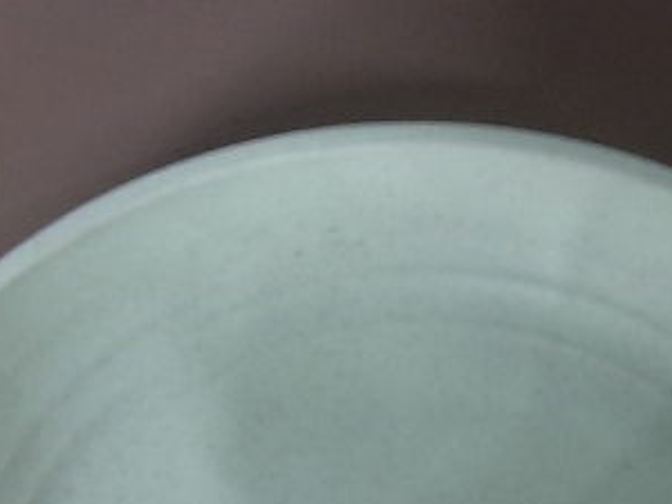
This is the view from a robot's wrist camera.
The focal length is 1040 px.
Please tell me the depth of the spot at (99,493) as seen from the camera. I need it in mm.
About 175 mm
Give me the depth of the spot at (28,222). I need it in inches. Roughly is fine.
About 7 in
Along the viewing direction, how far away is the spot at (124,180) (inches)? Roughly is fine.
About 7 in
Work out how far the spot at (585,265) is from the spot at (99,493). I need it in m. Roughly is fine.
About 0.09 m
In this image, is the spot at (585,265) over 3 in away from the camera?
Yes
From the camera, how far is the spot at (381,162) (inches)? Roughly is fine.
About 6 in
